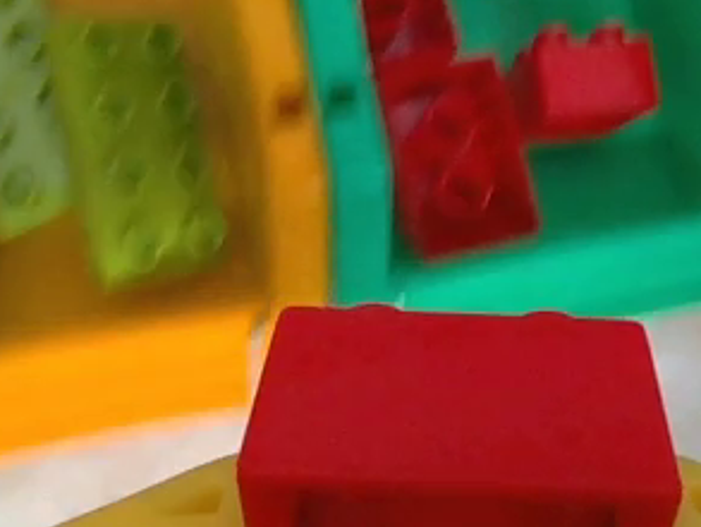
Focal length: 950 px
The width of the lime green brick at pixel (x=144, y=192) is 0.029 metres.
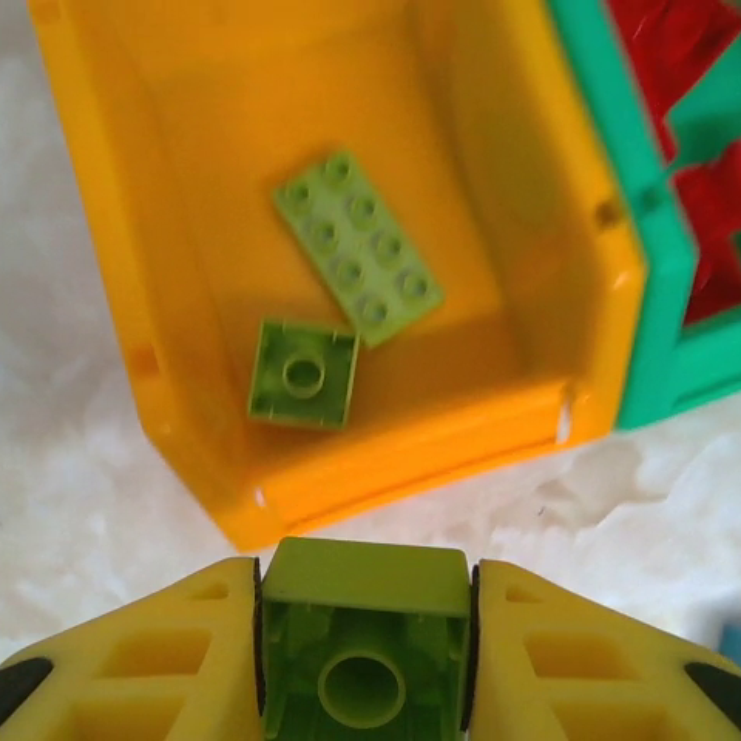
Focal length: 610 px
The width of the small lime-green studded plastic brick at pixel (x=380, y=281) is 0.031 metres.
